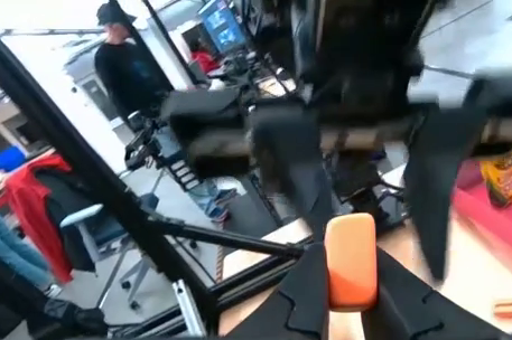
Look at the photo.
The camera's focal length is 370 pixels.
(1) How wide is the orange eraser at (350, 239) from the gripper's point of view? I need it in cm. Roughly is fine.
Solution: I'd say 1 cm.
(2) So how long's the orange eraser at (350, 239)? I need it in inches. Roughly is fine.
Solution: Approximately 1 in.
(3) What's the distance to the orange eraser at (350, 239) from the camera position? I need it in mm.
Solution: The orange eraser at (350, 239) sits about 87 mm away.
